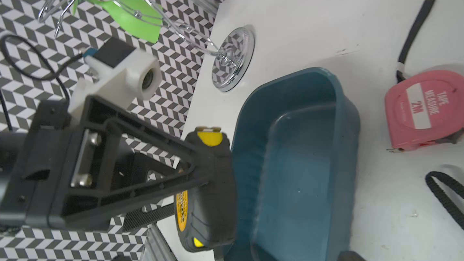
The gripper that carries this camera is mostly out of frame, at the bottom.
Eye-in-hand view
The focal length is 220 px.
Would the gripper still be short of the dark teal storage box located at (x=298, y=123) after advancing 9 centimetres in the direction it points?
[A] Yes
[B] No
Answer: A
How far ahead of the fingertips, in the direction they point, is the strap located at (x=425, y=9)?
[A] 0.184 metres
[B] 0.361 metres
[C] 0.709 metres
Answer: A
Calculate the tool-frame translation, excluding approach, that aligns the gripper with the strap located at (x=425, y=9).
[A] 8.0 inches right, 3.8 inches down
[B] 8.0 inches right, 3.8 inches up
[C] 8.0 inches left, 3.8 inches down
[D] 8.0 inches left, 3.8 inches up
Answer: B
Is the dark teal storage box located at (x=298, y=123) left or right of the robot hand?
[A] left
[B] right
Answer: B
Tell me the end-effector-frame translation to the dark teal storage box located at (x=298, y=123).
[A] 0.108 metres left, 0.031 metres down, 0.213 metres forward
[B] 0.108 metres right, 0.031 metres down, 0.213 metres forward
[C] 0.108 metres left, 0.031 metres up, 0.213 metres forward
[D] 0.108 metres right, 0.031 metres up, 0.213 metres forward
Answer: B
